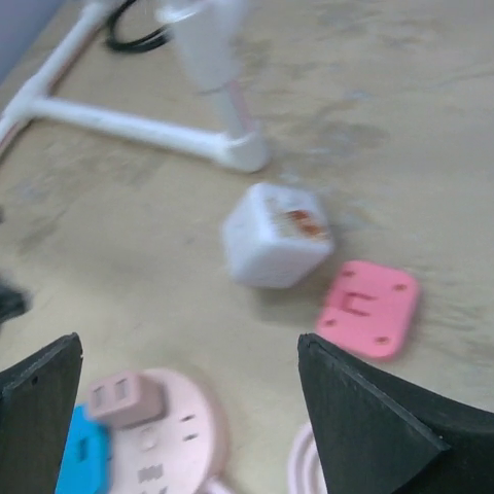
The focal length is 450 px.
If objects were handed over in order from the top of the image to the bottom, which of the plug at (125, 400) or the white cube adapter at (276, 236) would be handed over first?
a) the plug
b) the white cube adapter
Answer:
b
Which sideways nudge to the bright pink block at (364, 321) is the risky one with the white cube adapter nearby, left or right from the camera's view?
a) right
b) left
Answer:
b
Seen from the camera, is the motion right or left when the hand shifts sideways from where the white cube adapter is to where the plug is?
a) left
b) right
Answer:
a
Would nudging the camera leftward bring the plug closer to the middle of the view?
a) no
b) yes
Answer:
b
